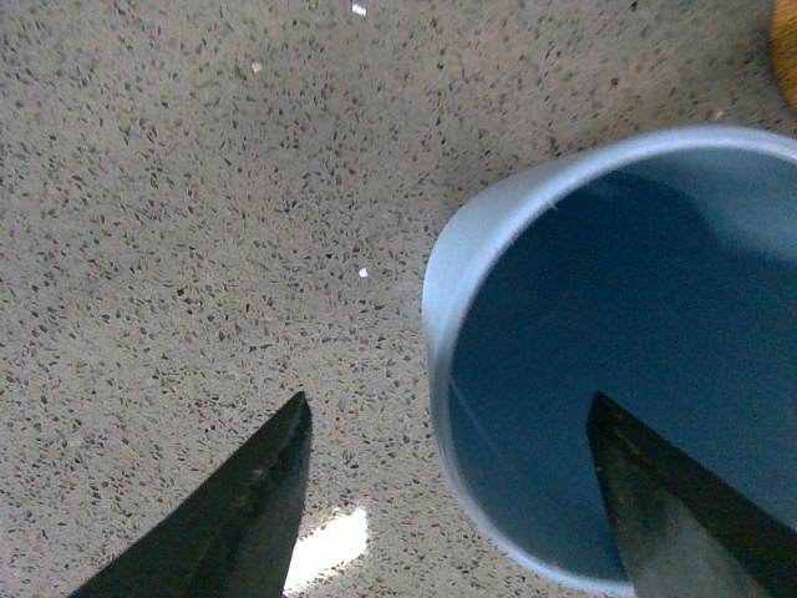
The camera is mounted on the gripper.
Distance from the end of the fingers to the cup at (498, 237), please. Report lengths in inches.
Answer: ~1.7 inches.
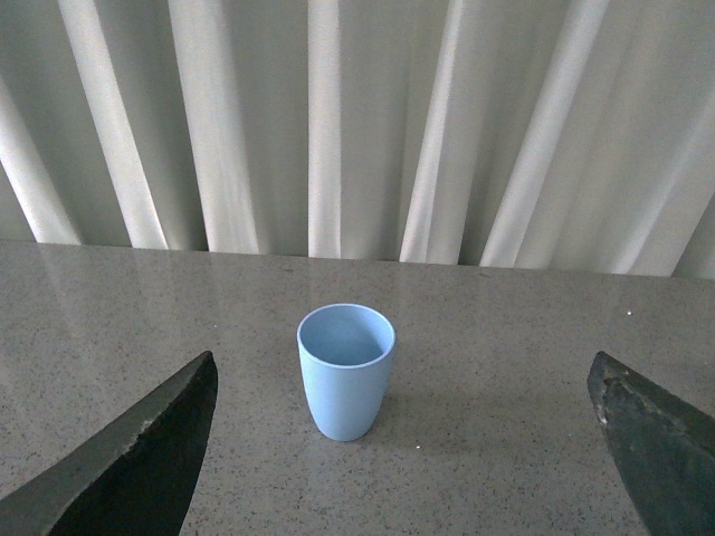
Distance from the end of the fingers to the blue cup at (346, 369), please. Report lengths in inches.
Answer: ~9.1 inches.
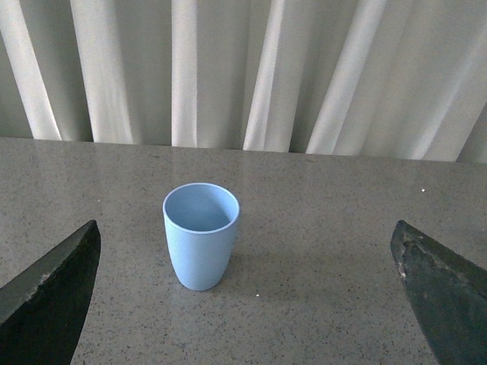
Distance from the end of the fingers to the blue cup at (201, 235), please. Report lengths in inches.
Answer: ~9.1 inches.
